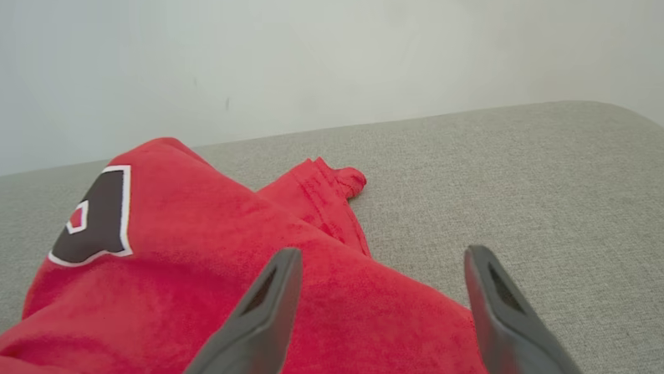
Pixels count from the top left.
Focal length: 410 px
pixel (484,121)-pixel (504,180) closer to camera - pixel (504,180)
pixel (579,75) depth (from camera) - 58.4 centimeters
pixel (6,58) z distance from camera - 63.3 centimeters
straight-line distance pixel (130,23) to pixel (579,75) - 62.4 centimeters
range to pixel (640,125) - 37.9 centimeters
